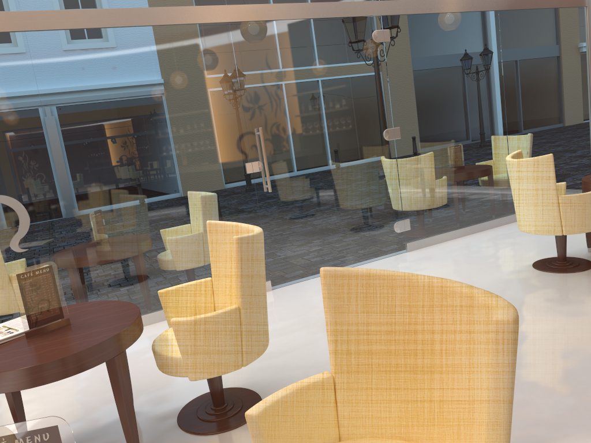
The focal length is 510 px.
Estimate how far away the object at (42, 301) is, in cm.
248.5
